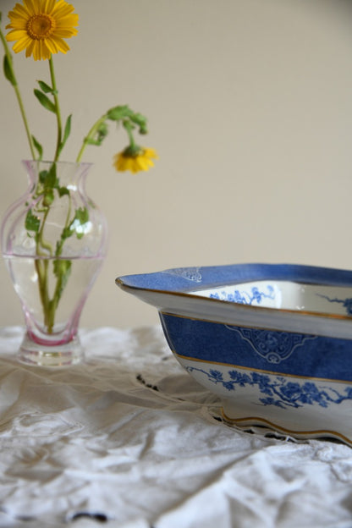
What is the maximum extent of the glass vase foot at (50, 353) in centimetres? Just the number. 5.0
wondering how long the green leaf at (65, 133) is
Answer in centimetres. Just the number. 3.1
Say the depth of the glass vase foot at (50, 353). Answer in centimetres. Just the number. 74.9
